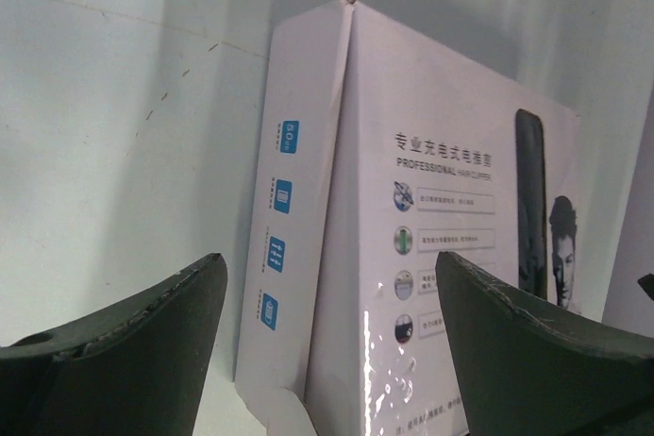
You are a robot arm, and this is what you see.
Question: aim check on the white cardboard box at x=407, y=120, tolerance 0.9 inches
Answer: no

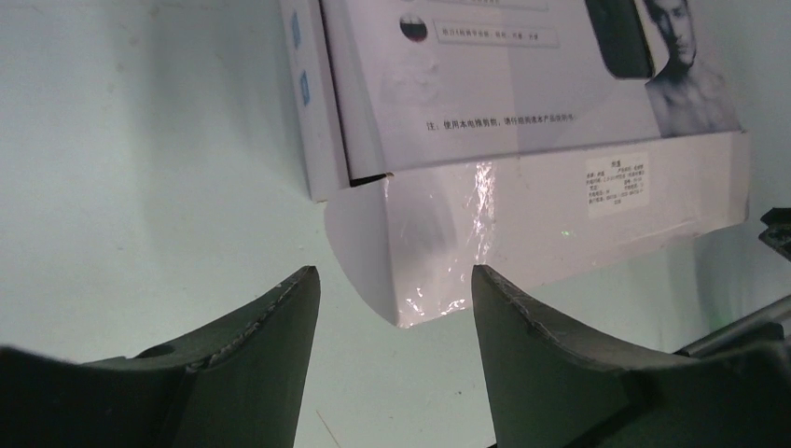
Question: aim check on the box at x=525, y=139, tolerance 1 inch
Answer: no

